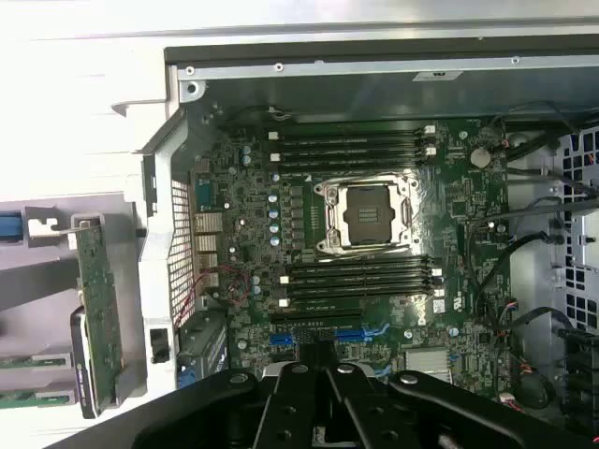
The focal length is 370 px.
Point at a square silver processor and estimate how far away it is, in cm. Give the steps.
Pixel: (369, 210)
Edges: (325, 215), (416, 210)
Apparent size = sqrt((416 - 325)^2 + (215 - 210)^2) = 91 px
Real size: about 9.0 cm
Distance = focal length * real size / apparent size = 370 * 9.0 / 91 = 36.6 cm
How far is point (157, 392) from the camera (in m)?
0.209
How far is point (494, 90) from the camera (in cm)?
26.9
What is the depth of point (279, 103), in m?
0.290
